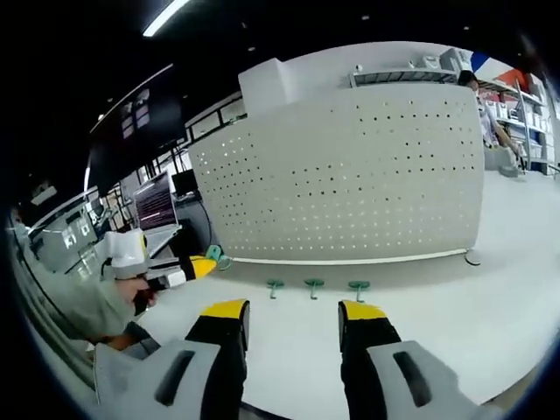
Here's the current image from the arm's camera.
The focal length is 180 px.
Tell me how far into the scene the point at 291,58 sits, measured from the camera.
2172 millimeters, roughly.

For the point at 175,102 and the point at 349,137, which is farther from the camera?
The point at 175,102 is the farther one.

the point at 361,81 or the point at 154,323 nearer to camera
The point at 154,323 is closer.

Can you tell how far the point at 352,197 is from the camera?
I'd say 352 millimeters.

How far into the scene is the point at 292,219, counting from the camera?
Its depth is about 420 millimeters.

